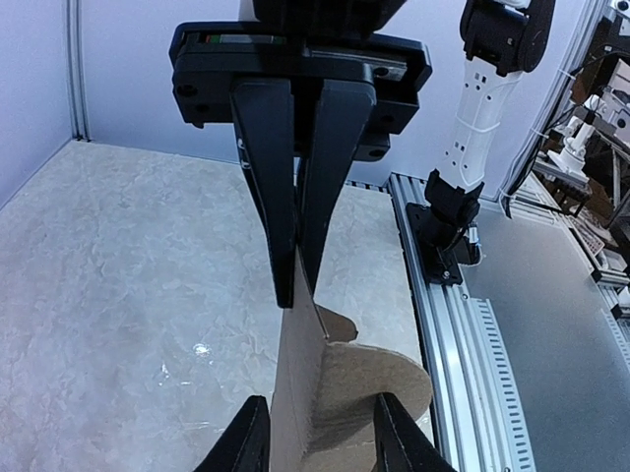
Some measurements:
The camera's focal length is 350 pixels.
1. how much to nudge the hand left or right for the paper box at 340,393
0.005 metres right
